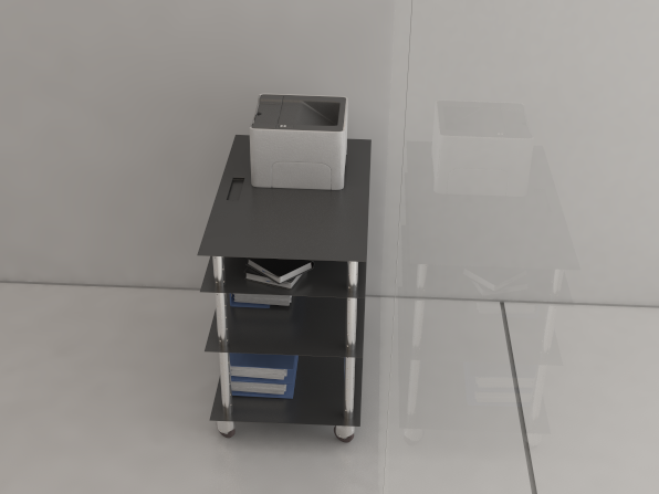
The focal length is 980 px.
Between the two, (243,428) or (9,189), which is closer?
(243,428)

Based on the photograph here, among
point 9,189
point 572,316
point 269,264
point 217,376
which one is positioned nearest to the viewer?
point 572,316

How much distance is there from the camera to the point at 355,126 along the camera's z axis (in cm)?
423

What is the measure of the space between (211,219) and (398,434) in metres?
1.83

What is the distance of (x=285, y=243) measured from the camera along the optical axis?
3366 mm

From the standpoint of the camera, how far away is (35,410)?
12.8 feet

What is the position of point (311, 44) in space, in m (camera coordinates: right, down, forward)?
(-0.07, -0.82, 4.05)

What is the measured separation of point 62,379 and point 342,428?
1224 mm

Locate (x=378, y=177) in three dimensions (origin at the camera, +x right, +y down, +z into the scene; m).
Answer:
(0.22, -0.30, 4.34)

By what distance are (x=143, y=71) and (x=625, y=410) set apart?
4055 mm

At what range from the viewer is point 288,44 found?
4.06 metres

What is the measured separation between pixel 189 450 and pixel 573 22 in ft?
11.5

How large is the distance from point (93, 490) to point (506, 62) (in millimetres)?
3278

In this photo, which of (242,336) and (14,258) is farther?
(14,258)

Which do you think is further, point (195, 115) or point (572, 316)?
point (195, 115)

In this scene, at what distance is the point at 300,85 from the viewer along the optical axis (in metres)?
4.14

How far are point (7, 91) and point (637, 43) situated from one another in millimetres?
4253

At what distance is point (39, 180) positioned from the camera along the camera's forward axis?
4435 mm

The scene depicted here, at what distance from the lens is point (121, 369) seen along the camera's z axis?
13.6ft

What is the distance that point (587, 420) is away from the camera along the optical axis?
12.1 inches

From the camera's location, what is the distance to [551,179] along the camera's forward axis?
1.28 feet

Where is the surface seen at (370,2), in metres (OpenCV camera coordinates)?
(0.17, -0.96, 3.95)

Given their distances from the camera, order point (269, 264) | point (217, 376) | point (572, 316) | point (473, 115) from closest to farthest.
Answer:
point (572, 316)
point (473, 115)
point (269, 264)
point (217, 376)
